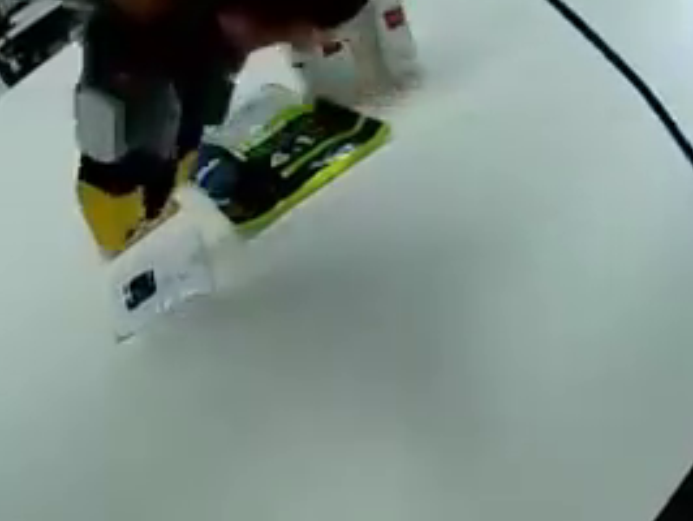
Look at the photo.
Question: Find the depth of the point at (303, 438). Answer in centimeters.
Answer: About 21.7 cm.

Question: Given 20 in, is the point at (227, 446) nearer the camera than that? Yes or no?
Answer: Yes.

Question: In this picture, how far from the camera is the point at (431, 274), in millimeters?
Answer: About 261 mm.

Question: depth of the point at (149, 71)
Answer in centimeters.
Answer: About 20.5 cm.

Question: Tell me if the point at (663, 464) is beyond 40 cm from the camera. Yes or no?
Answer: No.

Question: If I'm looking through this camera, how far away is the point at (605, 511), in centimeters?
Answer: About 16.3 cm.

